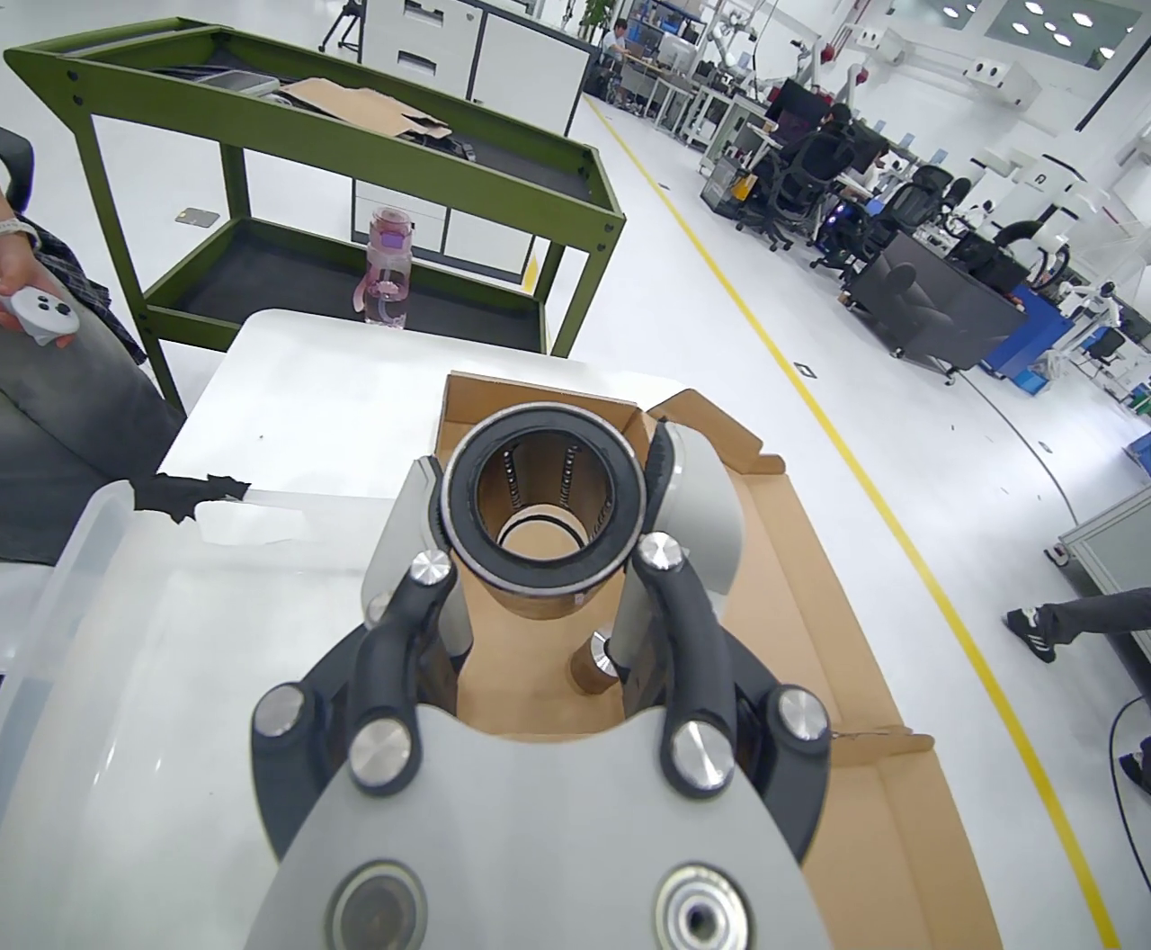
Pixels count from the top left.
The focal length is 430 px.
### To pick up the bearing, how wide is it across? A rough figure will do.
Approximately 0.05m.

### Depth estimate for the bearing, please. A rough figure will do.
About 0.11m from the camera.

